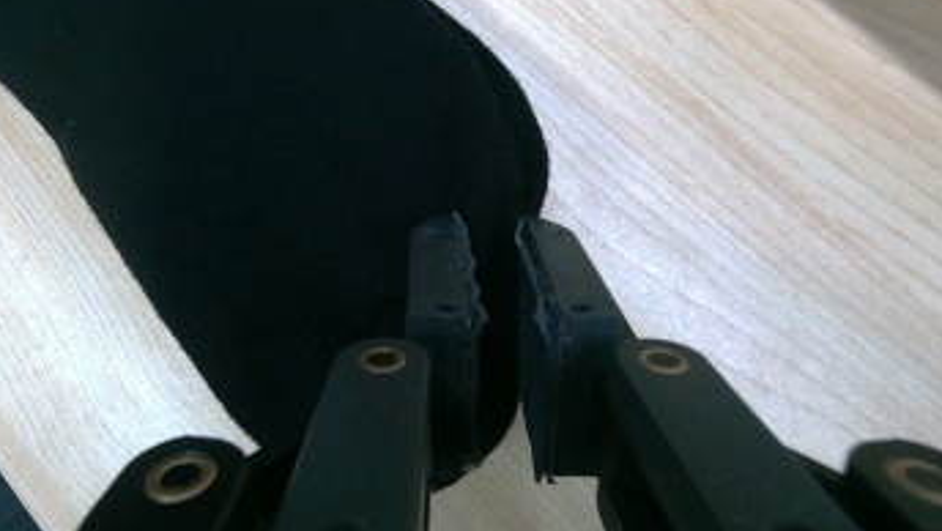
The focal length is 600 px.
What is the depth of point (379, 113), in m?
0.12
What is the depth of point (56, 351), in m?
0.14
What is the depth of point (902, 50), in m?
0.13
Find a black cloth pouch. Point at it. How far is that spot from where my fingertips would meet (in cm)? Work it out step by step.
Where the fingertips would meet: at (484, 261), depth: about 11.2 cm
Black cloth pouch: at (277, 113), depth: about 12.2 cm
Ahead = object depth - fingertip depth = 12.2 - 11.2 = 1.0 cm
Right of the fingertips: about -4.1 cm
Down from the fingertips: about -3.0 cm
Distance = sqrt(ahead^2 + right^2 + down^2) = sqrt(1.0^2 + (-4.1)^2 + (-3.0)^2) = 5.2 cm
